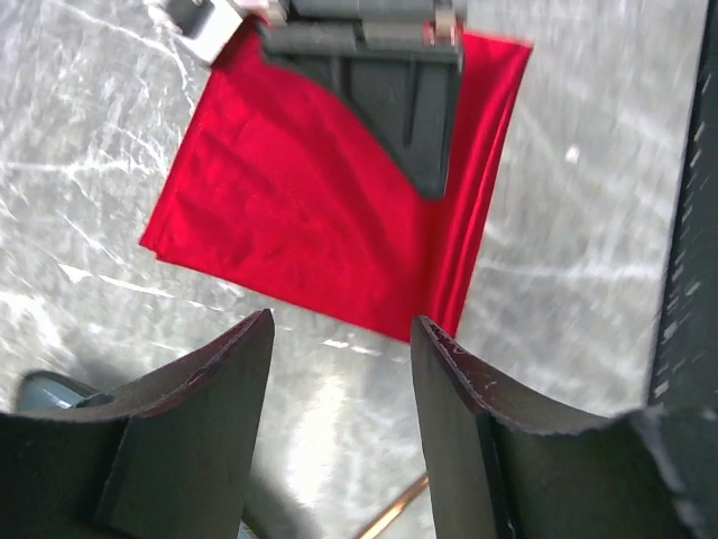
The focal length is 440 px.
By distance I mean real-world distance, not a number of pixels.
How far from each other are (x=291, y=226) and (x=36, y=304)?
210 millimetres

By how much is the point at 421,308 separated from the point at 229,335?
196mm

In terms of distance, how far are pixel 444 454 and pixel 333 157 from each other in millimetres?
270

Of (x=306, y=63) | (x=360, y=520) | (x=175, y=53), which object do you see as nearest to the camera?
(x=306, y=63)

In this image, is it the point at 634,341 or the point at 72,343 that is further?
the point at 72,343

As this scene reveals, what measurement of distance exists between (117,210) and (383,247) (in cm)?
21.3

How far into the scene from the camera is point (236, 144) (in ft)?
1.122

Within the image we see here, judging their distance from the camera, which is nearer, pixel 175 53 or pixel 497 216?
pixel 497 216

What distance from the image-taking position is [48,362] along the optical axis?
0.328 meters

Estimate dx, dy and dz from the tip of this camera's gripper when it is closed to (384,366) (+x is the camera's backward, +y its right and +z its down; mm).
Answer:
(-151, 24, 47)

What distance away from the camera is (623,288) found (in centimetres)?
29.2

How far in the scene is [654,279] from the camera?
0.955ft

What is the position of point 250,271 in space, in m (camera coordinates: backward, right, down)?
(-0.321, -0.078, -0.001)

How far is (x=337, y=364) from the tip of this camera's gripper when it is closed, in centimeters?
16.1

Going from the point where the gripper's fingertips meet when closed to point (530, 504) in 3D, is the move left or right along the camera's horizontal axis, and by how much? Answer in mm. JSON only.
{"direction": "right", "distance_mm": 28}

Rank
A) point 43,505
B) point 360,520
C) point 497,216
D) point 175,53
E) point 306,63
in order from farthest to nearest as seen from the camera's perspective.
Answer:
point 175,53, point 497,216, point 360,520, point 306,63, point 43,505

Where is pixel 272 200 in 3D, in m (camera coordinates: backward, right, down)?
(-0.329, -0.064, -0.054)

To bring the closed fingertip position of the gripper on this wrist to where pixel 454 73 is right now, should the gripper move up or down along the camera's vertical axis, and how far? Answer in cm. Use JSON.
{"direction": "up", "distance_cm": 11.6}

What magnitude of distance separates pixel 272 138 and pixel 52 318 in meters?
0.219

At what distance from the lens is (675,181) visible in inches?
11.87

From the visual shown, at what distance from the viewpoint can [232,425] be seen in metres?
0.105

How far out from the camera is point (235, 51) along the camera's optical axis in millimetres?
357

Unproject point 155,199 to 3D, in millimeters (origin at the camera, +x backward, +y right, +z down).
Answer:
(-343, -159, -57)

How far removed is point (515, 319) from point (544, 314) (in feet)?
0.064

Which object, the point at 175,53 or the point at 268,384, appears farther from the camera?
the point at 175,53

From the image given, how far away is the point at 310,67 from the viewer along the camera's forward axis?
0.212 meters

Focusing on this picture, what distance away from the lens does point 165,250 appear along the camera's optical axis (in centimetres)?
33.4
